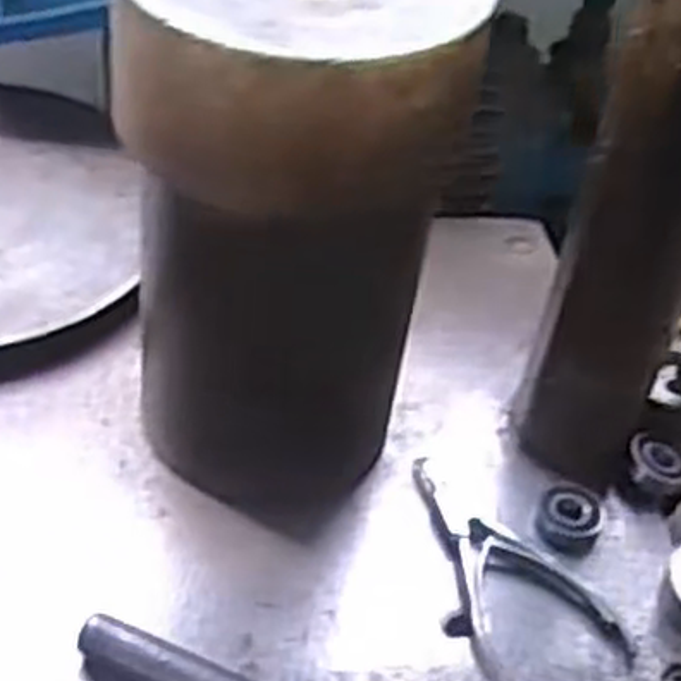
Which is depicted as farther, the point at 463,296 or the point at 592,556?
the point at 463,296

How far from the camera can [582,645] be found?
556mm

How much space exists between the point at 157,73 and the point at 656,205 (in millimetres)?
234

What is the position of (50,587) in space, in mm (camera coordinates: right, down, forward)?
(-136, 116, 553)

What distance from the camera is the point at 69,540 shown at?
0.57 m

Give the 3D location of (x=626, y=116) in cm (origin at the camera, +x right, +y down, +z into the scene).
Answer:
(12.2, -9.5, 52.4)

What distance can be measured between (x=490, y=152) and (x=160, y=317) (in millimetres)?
455

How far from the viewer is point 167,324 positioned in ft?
1.85

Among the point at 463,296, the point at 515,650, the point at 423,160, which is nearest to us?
the point at 423,160

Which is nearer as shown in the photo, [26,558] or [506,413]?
[26,558]

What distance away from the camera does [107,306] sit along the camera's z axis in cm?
65.6

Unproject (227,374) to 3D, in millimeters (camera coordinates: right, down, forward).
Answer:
(-52, 16, 548)

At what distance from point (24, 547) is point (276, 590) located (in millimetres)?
123

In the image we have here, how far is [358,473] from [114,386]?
0.14m

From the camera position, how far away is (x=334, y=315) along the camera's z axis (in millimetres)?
502

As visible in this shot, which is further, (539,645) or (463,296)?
(463,296)

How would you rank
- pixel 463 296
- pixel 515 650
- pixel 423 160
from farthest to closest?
pixel 463 296 > pixel 515 650 > pixel 423 160

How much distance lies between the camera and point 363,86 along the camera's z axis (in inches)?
16.82

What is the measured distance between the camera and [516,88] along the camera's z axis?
0.99m

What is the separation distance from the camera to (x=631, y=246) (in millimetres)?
563

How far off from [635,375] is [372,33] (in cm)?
25.8

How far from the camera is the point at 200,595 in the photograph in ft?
1.83

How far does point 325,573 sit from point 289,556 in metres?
0.02
